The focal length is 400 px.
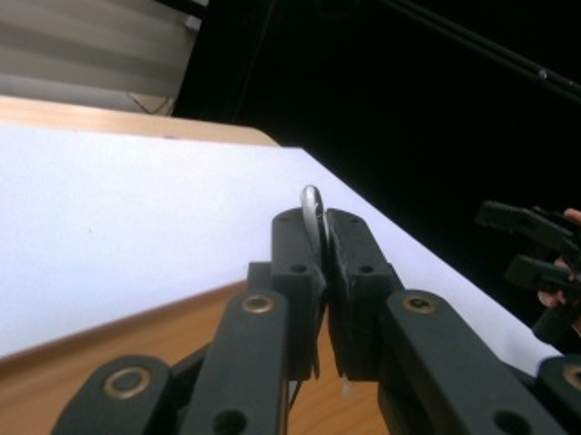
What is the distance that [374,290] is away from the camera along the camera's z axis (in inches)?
3.04

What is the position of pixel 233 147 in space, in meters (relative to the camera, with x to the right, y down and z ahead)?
(-0.080, -0.097, 0.544)

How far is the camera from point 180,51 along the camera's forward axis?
1612mm

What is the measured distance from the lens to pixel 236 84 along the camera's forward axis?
1.411 m

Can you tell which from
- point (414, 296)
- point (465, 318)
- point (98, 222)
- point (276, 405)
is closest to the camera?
point (276, 405)

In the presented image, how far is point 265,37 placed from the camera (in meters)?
1.347

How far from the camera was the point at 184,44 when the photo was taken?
5.253 feet

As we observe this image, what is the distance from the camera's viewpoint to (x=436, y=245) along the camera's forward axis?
127.0 centimetres

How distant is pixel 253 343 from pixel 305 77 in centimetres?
146.2

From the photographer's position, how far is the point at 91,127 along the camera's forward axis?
1.423 ft

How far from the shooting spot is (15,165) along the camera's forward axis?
294mm

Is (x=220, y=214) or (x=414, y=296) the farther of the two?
(x=220, y=214)

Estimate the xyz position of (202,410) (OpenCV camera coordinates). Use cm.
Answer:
(-1.1, 2.4, 4.8)

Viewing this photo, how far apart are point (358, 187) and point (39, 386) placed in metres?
1.275

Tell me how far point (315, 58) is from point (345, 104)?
0.202m

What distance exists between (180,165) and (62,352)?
0.266 metres

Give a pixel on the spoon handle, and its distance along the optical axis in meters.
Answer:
(311, 212), 0.103 meters

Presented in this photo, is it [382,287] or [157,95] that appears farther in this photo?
[157,95]
